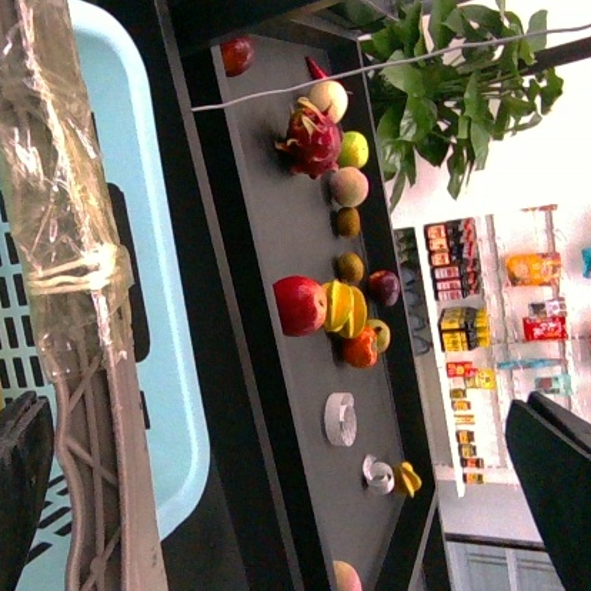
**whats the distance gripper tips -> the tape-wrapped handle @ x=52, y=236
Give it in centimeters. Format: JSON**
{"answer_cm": 5.1}

